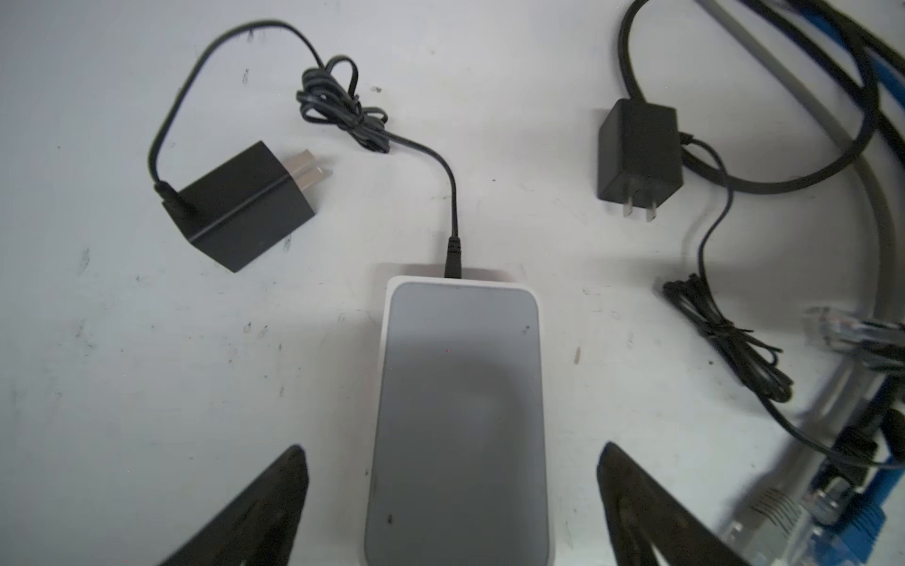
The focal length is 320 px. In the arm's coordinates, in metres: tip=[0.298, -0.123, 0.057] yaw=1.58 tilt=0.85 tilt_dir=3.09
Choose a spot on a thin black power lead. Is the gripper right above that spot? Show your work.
Thin black power lead: pixel (322, 97)
Going straight down, the gripper lands at: (442, 450)
Error right in the image: about -0.050 m
Error up in the image: about 0.121 m
Image right, in the arm's axes = (cos(yaw), sin(yaw)) = (cos(1.58), sin(1.58)) = (-0.009, 1.000)
Image up, in the arm's axes = (-sin(yaw), cos(yaw)) = (-1.000, -0.009)
Move = error right * image right + error up * image up = -0.050 * (-0.009, 1.000) + 0.121 * (-1.000, -0.009) = (-0.121, -0.051) m
Goal = tip + move = (0.298, -0.123) + (-0.121, -0.051) = (0.177, -0.174) m
Distance to move = sqrt((-0.121)^2 + (-0.051)^2) = 0.131 m
Lined up (within 0.02 m)? 0.131 >= 0.02, so no
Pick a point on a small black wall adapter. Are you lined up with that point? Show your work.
Small black wall adapter: pixel (243, 207)
Going straight down, the gripper lands at: (442, 450)
Error right in the image: about -0.087 m
Error up in the image: about 0.091 m
Image right, in the arm's axes = (cos(yaw), sin(yaw)) = (cos(1.58), sin(1.58)) = (-0.009, 1.000)
Image up, in the arm's axes = (-sin(yaw), cos(yaw)) = (-1.000, -0.009)
Move = error right * image right + error up * image up = -0.087 * (-0.009, 1.000) + 0.091 * (-1.000, -0.009) = (-0.090, -0.088) m
Goal = tip + move = (0.298, -0.123) + (-0.090, -0.088) = (0.208, -0.211) m
Distance to move = sqrt((-0.090)^2 + (-0.088)^2) = 0.126 m
Lined up (within 0.02 m)? 0.126 >= 0.02, so no
